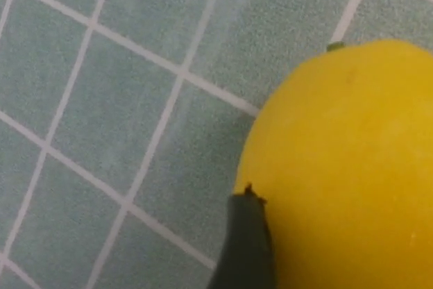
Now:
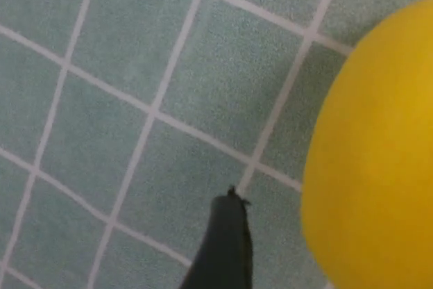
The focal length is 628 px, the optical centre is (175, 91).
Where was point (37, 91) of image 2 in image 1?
[15, 173]
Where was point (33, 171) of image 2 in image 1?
[2, 260]
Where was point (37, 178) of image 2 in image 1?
[5, 268]
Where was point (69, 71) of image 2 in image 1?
[48, 154]
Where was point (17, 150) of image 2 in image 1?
out of view
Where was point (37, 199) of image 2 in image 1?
out of view
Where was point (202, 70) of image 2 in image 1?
[177, 163]
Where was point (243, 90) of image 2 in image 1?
[218, 189]
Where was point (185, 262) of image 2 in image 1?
out of view
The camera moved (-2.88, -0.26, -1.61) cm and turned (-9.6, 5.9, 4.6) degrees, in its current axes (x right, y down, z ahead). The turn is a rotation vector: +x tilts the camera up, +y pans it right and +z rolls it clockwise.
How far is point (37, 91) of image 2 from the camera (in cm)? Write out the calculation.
Same point in image 1: (15, 173)
Lens distortion: small
Without the rotation = (15, 173) rotated by (9.6, -5.9, -4.6) degrees = (-51, 84)
Shift in x = -51 − 37 = -88 px
Pixels from centre = -51 − 175 = -226 px
Depth = (focal length × move right − pixels from centre × move ahead) / shift = (628 × (-2.88) − (-226) × (-1.61)) / (-88) = (-1808.64 − 363.86) / (-88) = -2172.5 / (-88) = 24.7 cm
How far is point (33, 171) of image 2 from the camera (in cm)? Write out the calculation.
Same point in image 1: (2, 260)
Lens distortion: small
Without the rotation = (2, 260) rotated by (9.6, -5.9, -4.6) degrees = (-53, 170)
Shift in x = -53 − 33 = -86 px
Pixels from centre = -53 − 175 = -228 px
Depth = (focal length × move right − pixels from centre × move ahead) / shift = (628 × (-2.88) − (-228) × (-1.61)) / (-86) = (-1808.64 − 367.08) / (-86) = -2175.72 / (-86) = 25.3 cm
